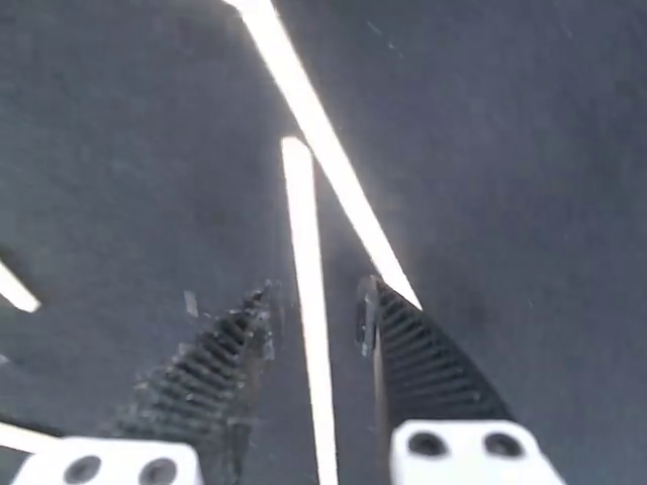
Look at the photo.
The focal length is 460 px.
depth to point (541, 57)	5.2 inches
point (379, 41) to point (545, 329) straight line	4.5 inches
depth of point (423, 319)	4.4 inches
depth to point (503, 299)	6.3 inches
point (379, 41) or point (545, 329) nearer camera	Point (379, 41)
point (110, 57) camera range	4.9 inches
